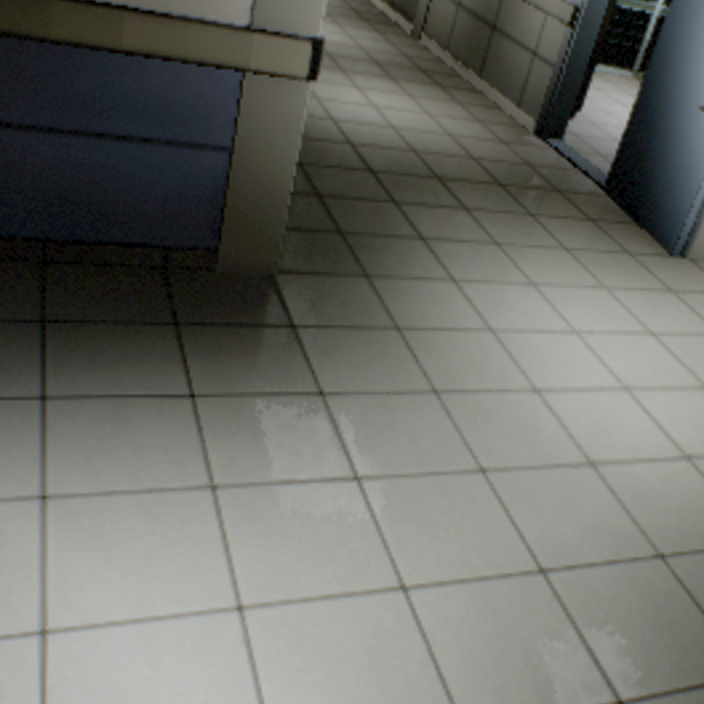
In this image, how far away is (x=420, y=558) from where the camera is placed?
2.77 metres

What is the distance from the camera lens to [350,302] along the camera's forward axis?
411cm

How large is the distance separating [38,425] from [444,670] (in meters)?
1.55

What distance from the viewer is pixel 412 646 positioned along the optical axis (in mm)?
2470

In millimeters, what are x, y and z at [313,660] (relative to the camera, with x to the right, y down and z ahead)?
(-91, 828, 2378)

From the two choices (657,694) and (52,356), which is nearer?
(657,694)

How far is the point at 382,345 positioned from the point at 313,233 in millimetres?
1109

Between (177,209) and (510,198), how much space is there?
2755mm

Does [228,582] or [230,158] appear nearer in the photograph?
[228,582]

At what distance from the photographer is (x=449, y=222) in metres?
5.24

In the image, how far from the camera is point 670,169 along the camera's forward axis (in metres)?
5.53

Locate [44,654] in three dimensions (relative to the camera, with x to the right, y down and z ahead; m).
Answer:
(-0.75, 0.75, 2.26)

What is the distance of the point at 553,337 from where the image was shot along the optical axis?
4.23m

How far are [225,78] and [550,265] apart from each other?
230 centimetres

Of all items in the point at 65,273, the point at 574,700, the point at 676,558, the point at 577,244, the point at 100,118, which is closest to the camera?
the point at 574,700

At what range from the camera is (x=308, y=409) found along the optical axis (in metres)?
3.33

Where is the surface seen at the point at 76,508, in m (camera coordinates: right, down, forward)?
(-0.81, 0.46, 2.69)

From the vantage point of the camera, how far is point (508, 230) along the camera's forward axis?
17.5 feet

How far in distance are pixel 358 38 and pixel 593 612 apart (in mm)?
7767

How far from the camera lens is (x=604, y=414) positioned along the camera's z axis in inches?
146

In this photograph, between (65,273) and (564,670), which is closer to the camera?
(564,670)

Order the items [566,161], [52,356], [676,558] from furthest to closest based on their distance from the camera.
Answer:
[566,161] > [52,356] > [676,558]

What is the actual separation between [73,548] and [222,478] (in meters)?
0.53
